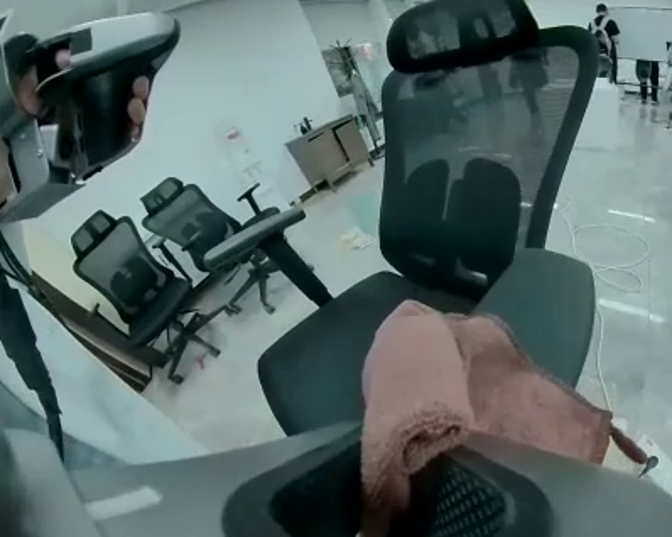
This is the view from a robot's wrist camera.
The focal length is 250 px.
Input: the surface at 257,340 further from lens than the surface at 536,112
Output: Yes.
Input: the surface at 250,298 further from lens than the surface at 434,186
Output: Yes.
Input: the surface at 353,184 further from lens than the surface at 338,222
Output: Yes.
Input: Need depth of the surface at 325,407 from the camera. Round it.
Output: 0.4 m.
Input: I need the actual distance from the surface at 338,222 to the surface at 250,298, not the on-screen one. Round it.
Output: 1.1 m.
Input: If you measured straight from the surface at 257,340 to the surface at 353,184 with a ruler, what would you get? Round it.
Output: 2.3 m.
